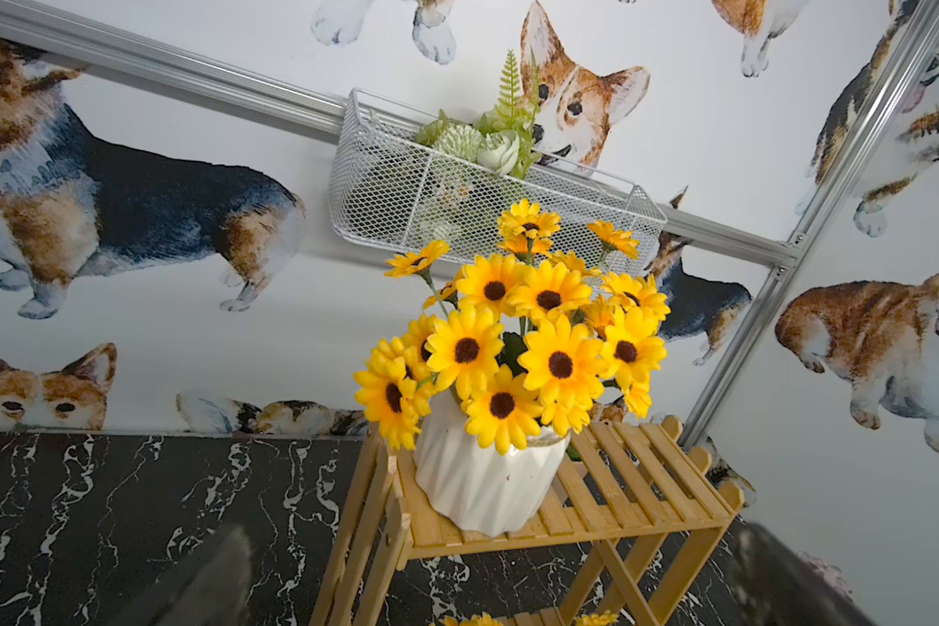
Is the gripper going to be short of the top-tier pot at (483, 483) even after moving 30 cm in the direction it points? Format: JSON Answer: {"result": false}
